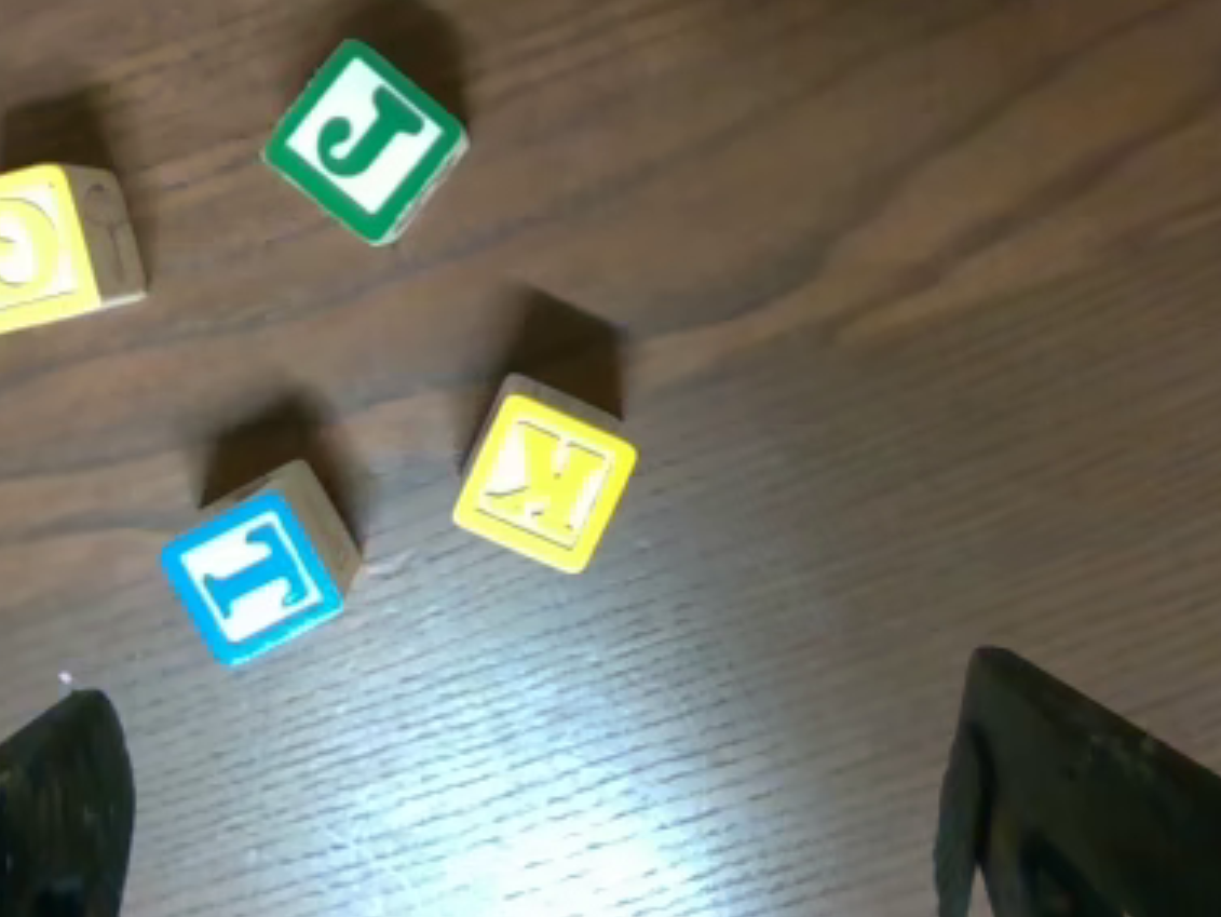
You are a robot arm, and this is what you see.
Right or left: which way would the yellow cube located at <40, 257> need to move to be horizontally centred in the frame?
Right

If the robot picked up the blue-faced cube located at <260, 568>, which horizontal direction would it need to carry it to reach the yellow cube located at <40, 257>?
Left

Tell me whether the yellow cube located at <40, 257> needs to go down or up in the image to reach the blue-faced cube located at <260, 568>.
Down

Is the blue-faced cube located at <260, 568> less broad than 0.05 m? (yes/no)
Yes

